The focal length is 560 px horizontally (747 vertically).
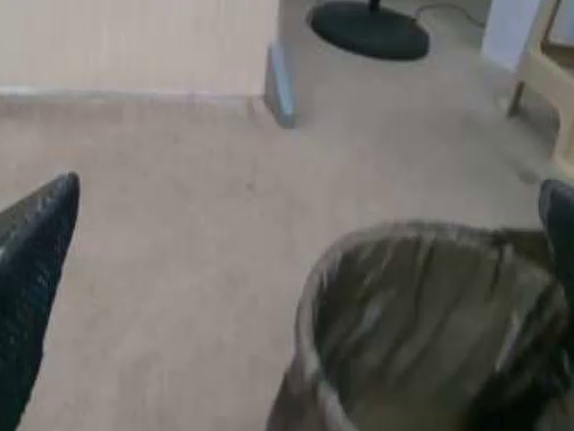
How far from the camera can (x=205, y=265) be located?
0.851 m

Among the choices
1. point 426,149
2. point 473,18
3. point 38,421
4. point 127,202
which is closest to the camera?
point 38,421

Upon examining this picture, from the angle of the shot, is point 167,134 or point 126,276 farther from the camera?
point 167,134

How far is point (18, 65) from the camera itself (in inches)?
44.69

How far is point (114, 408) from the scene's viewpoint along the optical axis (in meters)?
0.625

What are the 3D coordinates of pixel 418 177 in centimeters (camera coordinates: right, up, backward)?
(27.4, 6.0, -119.0)

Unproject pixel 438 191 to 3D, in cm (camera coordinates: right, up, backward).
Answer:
(30.4, 3.7, -115.4)

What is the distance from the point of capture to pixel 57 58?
115.5 centimetres

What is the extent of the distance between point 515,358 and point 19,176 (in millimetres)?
803

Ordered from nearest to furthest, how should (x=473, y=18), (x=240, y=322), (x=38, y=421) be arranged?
1. (x=38, y=421)
2. (x=240, y=322)
3. (x=473, y=18)

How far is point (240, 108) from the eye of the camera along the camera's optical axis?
4.224ft

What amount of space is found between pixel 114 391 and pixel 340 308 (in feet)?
1.075

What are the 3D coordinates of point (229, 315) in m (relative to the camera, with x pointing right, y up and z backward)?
(-0.083, -0.105, -0.781)

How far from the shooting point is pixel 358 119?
1.349 m

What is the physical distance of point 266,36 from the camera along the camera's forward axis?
1294 mm

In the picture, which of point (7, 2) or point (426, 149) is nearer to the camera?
point (7, 2)

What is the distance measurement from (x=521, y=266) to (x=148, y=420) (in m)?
0.407

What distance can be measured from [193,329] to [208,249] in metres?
0.156

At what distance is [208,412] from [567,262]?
585mm

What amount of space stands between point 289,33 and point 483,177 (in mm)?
760

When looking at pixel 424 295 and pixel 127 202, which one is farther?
pixel 127 202

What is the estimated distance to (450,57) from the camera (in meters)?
1.850

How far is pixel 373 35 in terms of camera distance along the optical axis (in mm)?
1761
